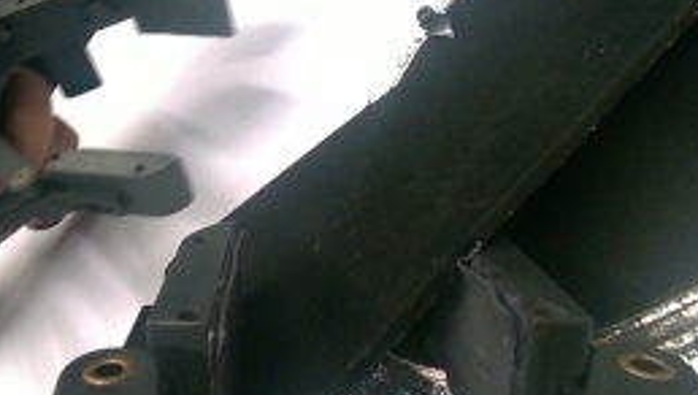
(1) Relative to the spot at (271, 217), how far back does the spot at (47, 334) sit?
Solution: about 13.2 centimetres
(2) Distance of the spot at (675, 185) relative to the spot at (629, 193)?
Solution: about 0.6 centimetres
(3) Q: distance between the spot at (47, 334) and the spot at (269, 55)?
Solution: about 15.7 centimetres
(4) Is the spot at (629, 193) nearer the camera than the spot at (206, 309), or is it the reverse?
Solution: the spot at (206, 309)
